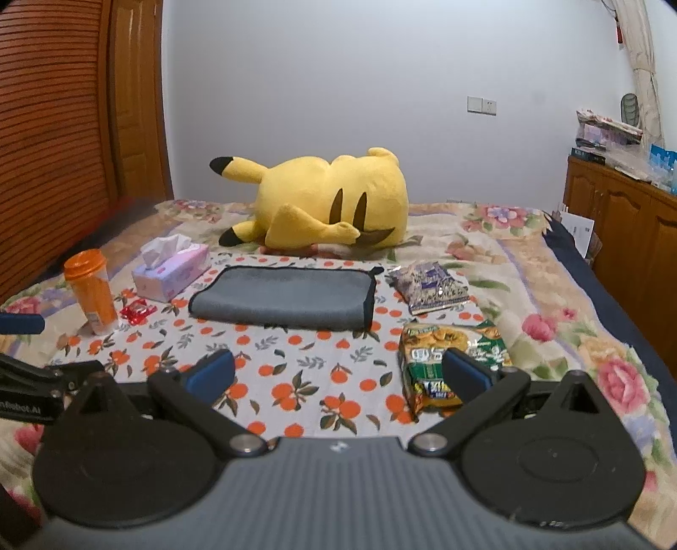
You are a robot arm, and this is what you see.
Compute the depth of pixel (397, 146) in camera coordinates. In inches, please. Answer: 63.9 in
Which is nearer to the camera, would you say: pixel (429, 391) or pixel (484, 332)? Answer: Pixel (429, 391)
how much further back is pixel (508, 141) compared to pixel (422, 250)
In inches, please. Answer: 28.3 in
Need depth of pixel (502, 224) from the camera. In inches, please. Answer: 35.3 in
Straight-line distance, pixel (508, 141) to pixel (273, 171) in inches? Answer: 56.4 in
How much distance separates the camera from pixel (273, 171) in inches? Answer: 29.5 in
